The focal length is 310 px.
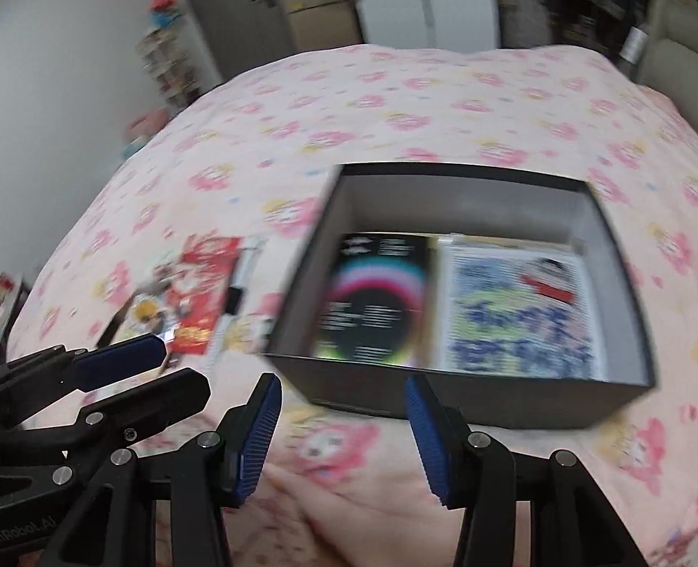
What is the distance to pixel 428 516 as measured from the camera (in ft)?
0.61

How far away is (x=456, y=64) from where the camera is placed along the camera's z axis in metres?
0.70

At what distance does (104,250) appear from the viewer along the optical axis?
19.26 inches

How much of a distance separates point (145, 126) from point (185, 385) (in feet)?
7.29

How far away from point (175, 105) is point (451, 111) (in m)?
2.29

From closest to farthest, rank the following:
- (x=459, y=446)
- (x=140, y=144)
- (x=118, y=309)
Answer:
(x=459, y=446), (x=118, y=309), (x=140, y=144)

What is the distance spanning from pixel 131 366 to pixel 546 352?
30.1 centimetres

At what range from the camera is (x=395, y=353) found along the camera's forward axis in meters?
0.25

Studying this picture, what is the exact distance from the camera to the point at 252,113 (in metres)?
0.70

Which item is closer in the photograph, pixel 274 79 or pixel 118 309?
pixel 118 309

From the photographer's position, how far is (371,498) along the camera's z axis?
207 mm

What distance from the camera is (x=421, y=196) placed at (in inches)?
13.22

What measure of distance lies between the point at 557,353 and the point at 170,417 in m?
0.28

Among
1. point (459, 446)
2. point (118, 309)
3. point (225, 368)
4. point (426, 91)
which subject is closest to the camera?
point (459, 446)

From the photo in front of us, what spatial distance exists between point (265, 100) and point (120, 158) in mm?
1660

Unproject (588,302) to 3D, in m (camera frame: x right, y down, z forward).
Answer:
(0.237, 0.015, 0.238)

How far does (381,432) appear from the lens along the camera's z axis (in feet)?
0.78

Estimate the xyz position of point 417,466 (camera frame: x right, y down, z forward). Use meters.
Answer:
(0.056, 0.147, 0.214)

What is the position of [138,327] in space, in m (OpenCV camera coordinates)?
(-0.286, 0.057, 0.346)

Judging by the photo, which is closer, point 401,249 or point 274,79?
point 401,249

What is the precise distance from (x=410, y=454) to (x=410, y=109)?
24.44 inches

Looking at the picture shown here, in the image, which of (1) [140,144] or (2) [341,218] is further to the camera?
(1) [140,144]

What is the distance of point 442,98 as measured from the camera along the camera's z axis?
59.0cm
